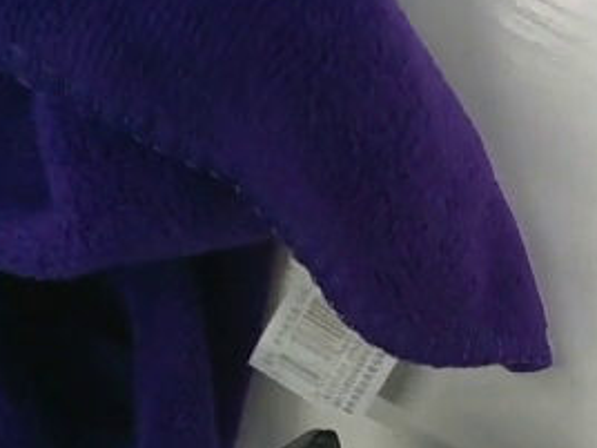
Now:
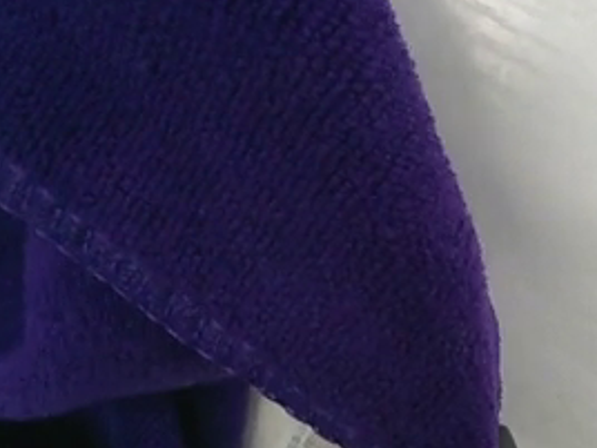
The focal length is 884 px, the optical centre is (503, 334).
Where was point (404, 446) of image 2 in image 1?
moved
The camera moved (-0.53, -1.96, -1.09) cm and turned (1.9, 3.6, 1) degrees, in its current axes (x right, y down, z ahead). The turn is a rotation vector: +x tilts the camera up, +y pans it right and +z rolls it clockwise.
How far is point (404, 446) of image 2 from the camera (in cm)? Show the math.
In image 1: it moved, so can't triangulate
Depth by eye ≈ 11.9 cm
